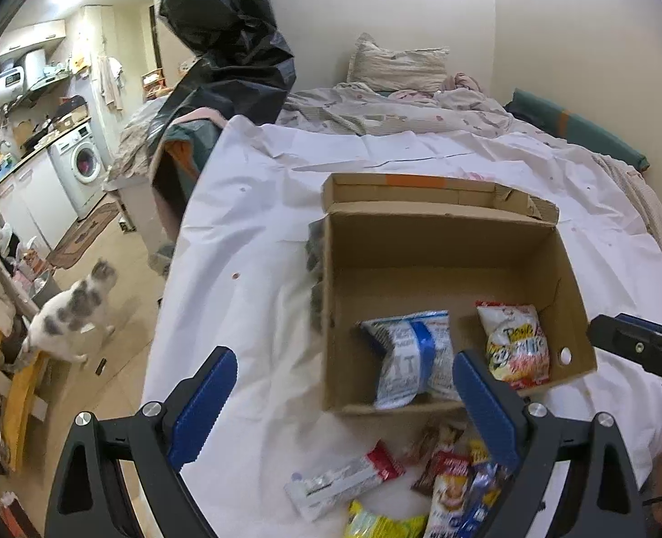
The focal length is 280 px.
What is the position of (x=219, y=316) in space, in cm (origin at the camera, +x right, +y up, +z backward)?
(-15.2, -6.4, -35.5)

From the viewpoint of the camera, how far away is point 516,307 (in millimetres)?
289

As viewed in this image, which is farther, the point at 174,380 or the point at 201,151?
the point at 201,151

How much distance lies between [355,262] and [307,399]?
173 millimetres

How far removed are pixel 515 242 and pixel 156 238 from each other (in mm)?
893

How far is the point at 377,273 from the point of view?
1.153 feet

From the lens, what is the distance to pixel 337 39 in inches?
45.97

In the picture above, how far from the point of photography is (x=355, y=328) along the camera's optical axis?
0.317 metres

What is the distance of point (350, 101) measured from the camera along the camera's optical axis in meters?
1.114

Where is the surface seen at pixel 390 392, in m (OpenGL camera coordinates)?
(0.054, -0.114, -0.237)

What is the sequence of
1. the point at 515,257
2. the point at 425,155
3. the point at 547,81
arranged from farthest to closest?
the point at 547,81
the point at 425,155
the point at 515,257

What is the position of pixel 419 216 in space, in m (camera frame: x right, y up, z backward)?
(0.089, 0.053, -0.267)

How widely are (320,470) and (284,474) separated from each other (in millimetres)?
35

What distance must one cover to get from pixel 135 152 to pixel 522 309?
3.102 ft

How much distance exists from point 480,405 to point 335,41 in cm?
171.3

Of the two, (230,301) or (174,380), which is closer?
(174,380)

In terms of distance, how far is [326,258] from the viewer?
248 millimetres

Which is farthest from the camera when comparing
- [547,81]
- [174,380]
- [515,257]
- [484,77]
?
[484,77]

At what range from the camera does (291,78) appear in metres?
0.675

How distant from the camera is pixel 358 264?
13.76 inches

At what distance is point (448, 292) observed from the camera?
0.332 meters

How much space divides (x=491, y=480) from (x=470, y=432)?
65 millimetres
